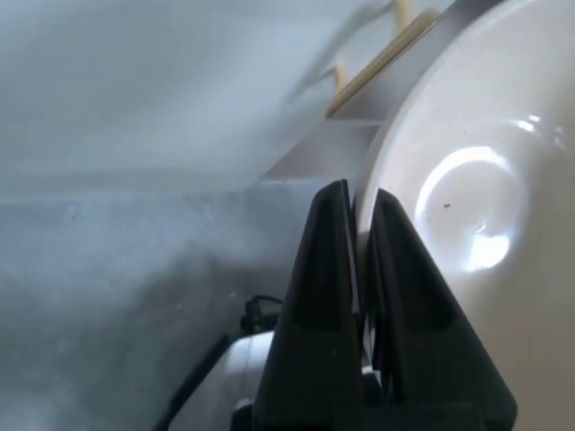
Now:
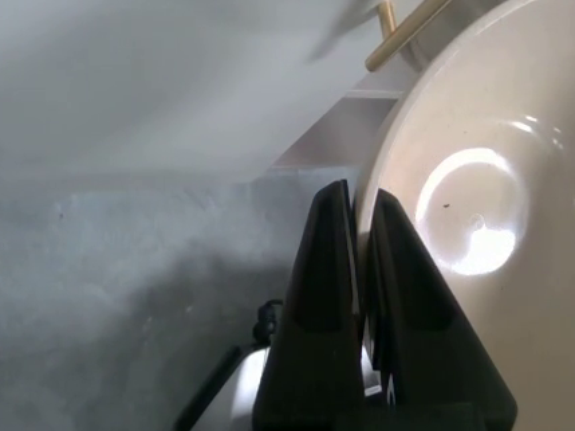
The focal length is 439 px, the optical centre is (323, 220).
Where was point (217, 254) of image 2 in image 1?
[212, 254]
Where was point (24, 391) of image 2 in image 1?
[38, 371]
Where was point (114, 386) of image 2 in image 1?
[117, 369]
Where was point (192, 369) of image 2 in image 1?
[186, 357]
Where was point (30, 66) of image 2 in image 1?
[69, 111]
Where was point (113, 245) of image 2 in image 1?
[119, 244]
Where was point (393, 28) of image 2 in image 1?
[343, 88]
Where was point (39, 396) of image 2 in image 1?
[50, 377]
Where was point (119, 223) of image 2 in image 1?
[125, 225]
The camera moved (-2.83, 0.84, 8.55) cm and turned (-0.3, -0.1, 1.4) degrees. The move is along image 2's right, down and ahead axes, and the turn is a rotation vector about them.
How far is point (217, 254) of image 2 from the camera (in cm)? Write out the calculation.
Same point in image 1: (212, 254)
Lens distortion: small
Corrected for the turn = (212, 254) rotated by (0.3, 0.1, -1.4) degrees = (214, 254)
Shift in x = 214 − 217 = -3 px, too small to triangulate
Estimated depth ≈ 77.1 cm
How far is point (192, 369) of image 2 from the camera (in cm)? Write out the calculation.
Same point in image 1: (186, 357)
Lens distortion: small
Corrected for the turn = (186, 357) rotated by (0.3, 0.1, -1.4) degrees = (190, 358)
Shift in y = 358 − 369 = -11 px
Pixels from centre = 358 − 220 = 138 px
Depth = (focal length × move down − pixels from centre × move ahead) ÷ shift = (439 × 0.84 − 138 × 8.55) ÷ (-11) = (368.76 − 1179.9) ÷ (-11) = -811.14 ÷ (-11) = 73.7 cm
